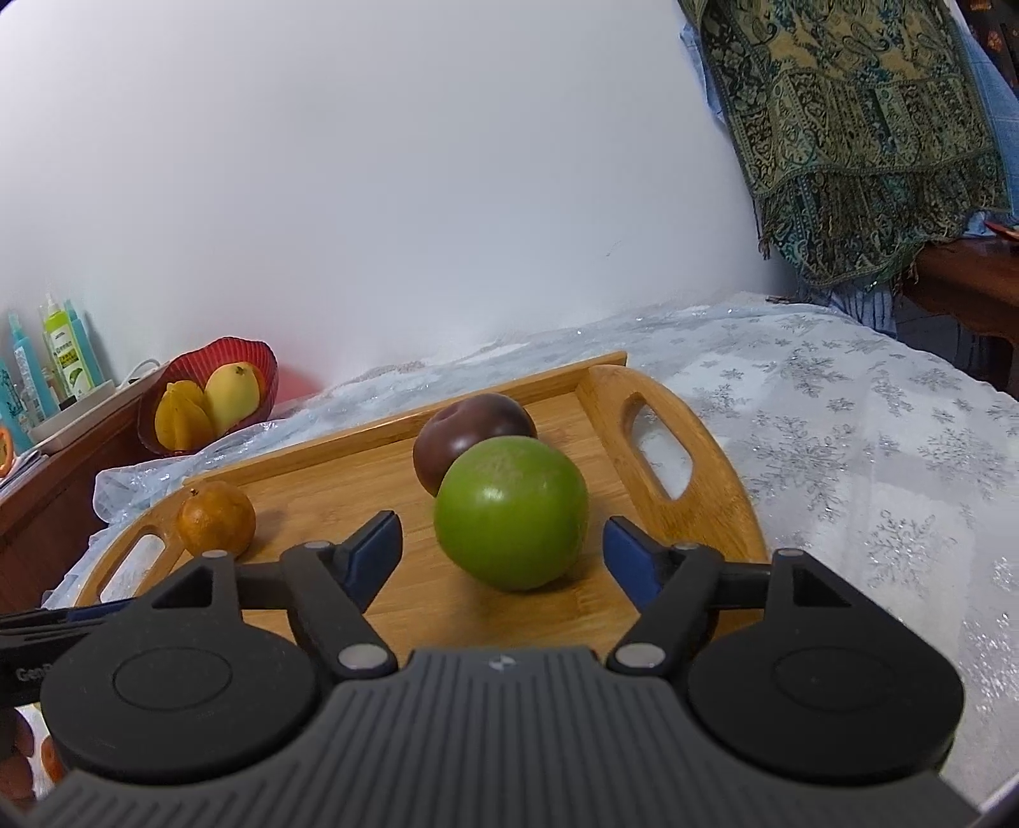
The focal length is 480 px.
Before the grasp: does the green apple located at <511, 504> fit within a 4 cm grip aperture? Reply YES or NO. NO
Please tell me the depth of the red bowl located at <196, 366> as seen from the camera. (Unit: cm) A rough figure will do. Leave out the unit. 61
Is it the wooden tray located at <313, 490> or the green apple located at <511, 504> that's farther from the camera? wooden tray
